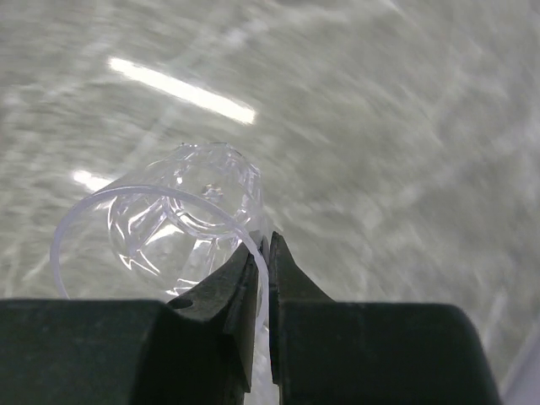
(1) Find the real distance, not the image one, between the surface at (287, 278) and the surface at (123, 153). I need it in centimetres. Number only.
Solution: 30.7
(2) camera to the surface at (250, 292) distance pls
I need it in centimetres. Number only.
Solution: 9.4
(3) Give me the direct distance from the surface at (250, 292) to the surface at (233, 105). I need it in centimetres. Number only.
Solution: 26.0
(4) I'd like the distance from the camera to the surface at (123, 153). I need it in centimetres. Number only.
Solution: 34.2
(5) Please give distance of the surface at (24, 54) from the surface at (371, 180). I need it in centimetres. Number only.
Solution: 38.2
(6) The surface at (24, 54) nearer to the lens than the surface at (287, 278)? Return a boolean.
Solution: false
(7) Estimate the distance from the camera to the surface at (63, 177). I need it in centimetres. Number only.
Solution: 35.4
